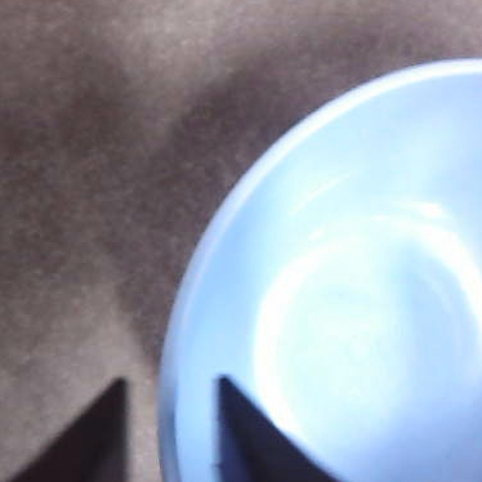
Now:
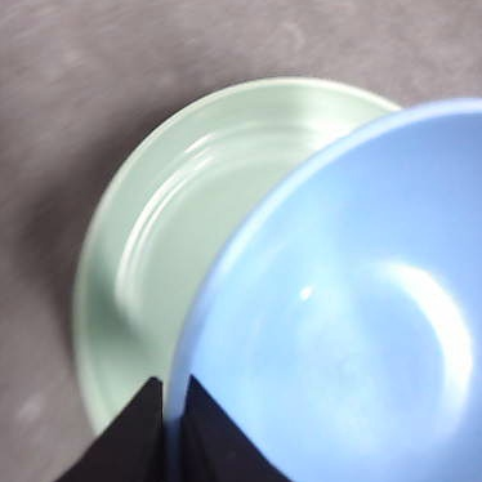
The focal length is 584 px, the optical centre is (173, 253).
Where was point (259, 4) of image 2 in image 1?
out of view
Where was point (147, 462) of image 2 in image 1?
on the gripper
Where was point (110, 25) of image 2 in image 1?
out of view
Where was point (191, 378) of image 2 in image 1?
on the gripper
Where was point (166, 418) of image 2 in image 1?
on the gripper
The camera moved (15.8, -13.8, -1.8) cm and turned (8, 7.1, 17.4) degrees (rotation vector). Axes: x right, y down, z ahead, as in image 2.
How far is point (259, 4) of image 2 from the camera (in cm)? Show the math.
In image 1: out of view, so can't triangulate
Estimated depth ≈ 29.3 cm
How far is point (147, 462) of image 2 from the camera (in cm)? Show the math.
In image 1: it moves with the camera, so can't triangulate
Estimated depth ≈ 8.8 cm
